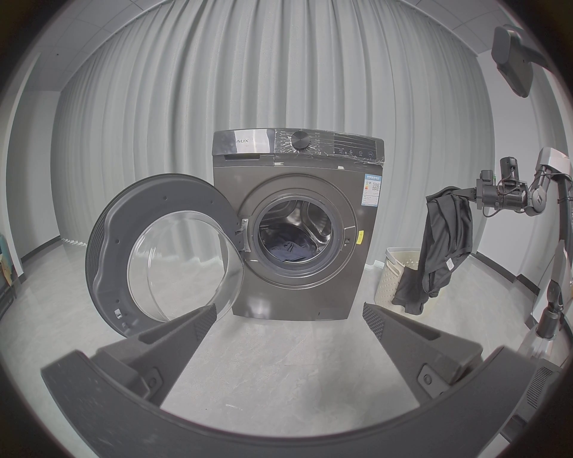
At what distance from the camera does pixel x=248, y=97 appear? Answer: Approx. 80.9cm
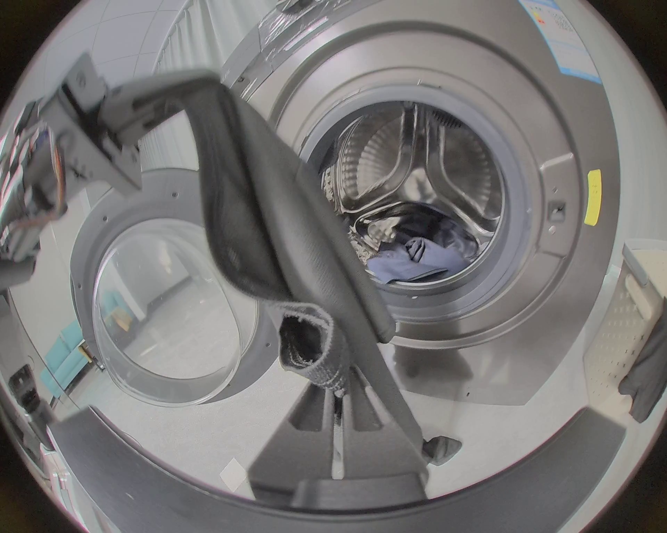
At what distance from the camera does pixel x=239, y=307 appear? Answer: Approx. 25.5cm
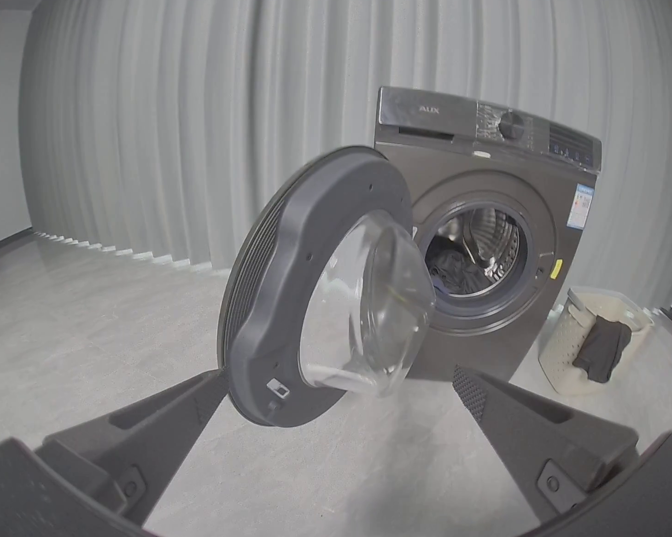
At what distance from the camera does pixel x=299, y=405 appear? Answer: Approx. 30.5cm
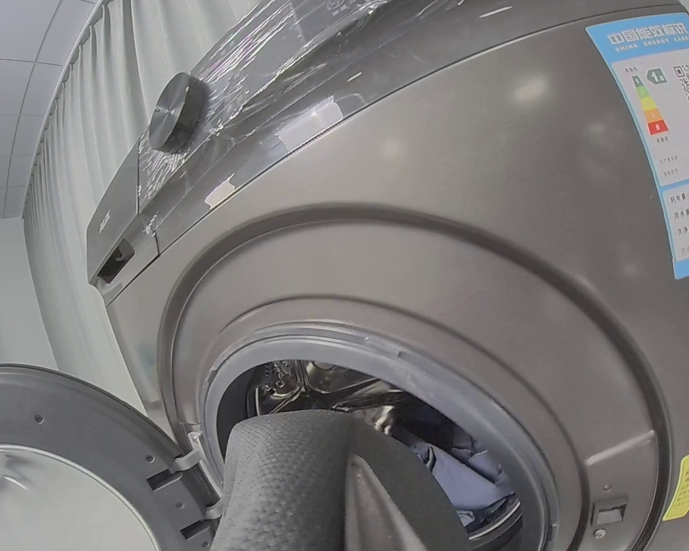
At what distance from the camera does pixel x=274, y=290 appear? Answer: Approx. 18.5cm
